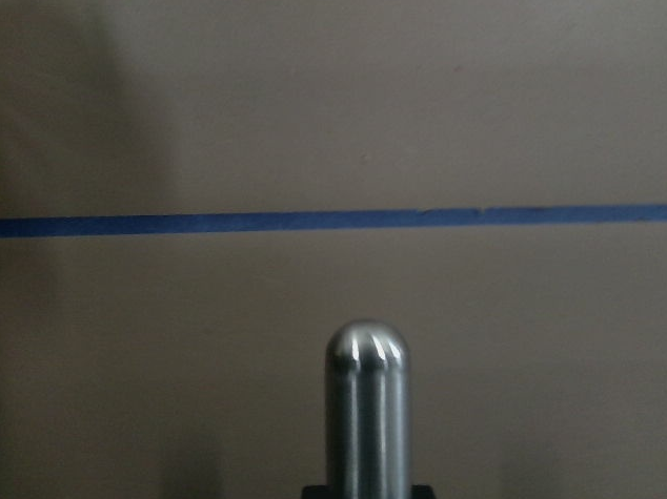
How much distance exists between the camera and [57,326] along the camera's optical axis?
252 millimetres

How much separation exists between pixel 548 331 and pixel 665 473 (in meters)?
0.099

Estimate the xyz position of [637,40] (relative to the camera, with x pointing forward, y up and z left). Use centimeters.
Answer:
(26.6, 11.4, -16.6)

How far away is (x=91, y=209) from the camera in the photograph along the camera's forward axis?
255 mm

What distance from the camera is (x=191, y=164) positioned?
0.845ft

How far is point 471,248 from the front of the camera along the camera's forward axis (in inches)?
10.23

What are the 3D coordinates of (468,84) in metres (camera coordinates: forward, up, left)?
(0.263, 0.089, -0.072)

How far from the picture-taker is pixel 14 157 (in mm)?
255

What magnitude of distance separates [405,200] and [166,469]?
0.187m

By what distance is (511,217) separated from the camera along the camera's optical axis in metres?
0.261

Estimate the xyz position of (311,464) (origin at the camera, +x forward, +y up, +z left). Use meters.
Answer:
(0.254, -0.112, 0.011)

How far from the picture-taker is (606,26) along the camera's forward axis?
26.6cm

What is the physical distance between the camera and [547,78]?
0.264 m

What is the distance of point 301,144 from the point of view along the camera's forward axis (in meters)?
0.259

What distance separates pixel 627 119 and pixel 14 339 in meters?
0.345

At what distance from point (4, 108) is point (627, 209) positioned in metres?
0.335

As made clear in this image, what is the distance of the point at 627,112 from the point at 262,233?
0.207 metres

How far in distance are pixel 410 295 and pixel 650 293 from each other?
0.129 meters
